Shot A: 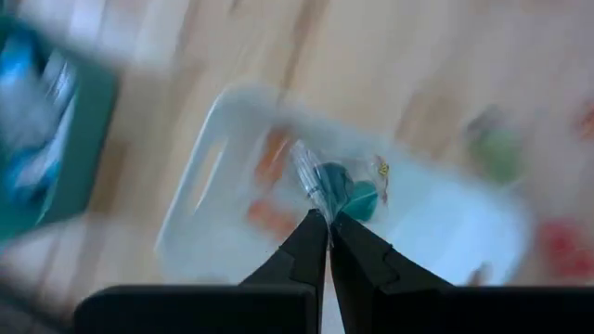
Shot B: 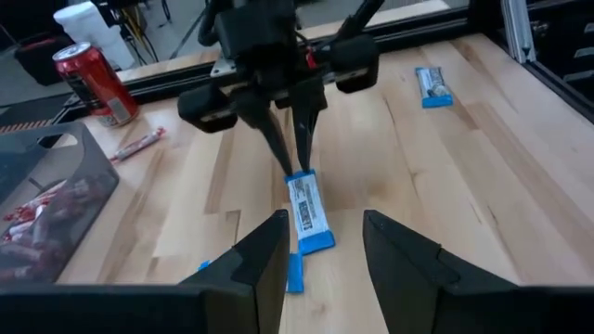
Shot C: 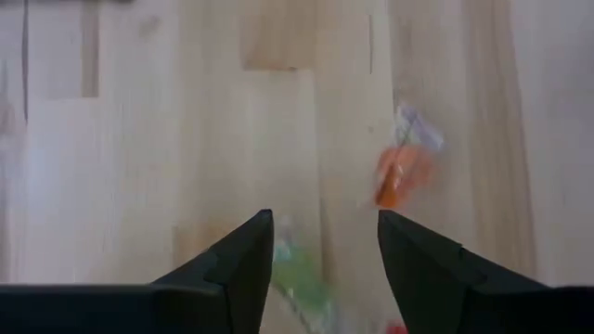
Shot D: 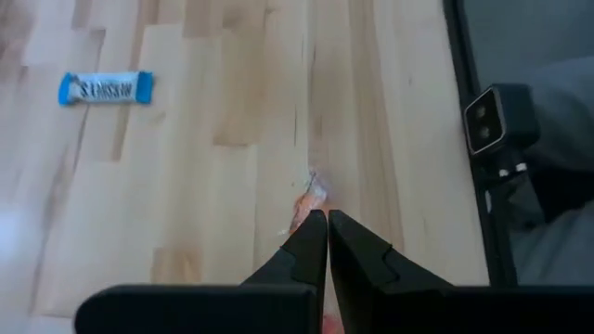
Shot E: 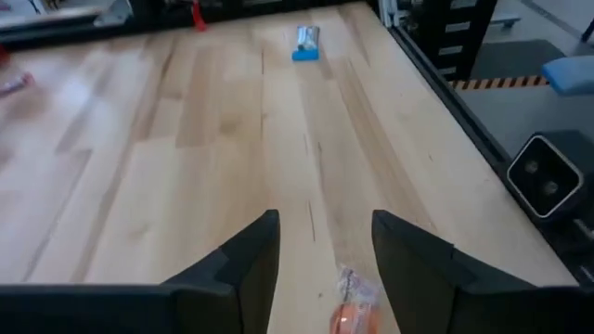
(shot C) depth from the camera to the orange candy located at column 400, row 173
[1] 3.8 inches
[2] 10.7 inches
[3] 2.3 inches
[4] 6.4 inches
[4] 6.4 inches

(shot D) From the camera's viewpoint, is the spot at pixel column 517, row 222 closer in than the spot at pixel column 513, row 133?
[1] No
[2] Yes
[1] No

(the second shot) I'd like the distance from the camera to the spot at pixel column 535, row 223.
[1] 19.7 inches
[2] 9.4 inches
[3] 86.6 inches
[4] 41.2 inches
[2] 9.4 inches

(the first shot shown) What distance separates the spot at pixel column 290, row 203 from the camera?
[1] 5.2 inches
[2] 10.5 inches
[2] 10.5 inches

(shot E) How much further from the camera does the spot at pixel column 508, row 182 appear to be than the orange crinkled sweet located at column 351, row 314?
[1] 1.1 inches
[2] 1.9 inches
[2] 1.9 inches

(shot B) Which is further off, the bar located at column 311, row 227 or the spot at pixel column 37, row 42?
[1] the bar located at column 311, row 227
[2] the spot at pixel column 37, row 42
[2] the spot at pixel column 37, row 42

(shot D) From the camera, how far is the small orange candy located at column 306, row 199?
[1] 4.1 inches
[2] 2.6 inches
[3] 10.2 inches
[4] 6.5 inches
[3] 10.2 inches

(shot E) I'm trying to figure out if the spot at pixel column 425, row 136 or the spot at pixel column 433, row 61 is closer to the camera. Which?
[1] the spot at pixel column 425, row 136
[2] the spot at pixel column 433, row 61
[1] the spot at pixel column 425, row 136

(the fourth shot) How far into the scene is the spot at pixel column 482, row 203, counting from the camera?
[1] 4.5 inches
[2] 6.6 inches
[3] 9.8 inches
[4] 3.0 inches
[3] 9.8 inches

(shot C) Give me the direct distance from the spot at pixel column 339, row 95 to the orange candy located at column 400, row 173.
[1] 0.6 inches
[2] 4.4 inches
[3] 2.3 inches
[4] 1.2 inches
[3] 2.3 inches

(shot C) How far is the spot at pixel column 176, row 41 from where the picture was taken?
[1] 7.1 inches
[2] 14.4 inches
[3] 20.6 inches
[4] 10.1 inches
[1] 7.1 inches

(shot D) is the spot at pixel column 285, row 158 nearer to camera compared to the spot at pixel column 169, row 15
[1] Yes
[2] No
[1] Yes

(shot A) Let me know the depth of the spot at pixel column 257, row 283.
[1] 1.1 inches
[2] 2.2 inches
[2] 2.2 inches

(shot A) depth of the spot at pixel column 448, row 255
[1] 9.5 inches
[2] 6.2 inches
[1] 9.5 inches

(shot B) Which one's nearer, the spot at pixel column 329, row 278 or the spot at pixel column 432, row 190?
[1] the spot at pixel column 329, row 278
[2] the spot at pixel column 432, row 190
[1] the spot at pixel column 329, row 278

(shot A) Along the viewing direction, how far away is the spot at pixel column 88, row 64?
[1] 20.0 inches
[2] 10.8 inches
[2] 10.8 inches

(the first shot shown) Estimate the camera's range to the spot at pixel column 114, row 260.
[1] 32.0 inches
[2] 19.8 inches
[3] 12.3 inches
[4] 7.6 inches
[3] 12.3 inches

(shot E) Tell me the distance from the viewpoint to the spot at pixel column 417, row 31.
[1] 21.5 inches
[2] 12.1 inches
[1] 21.5 inches

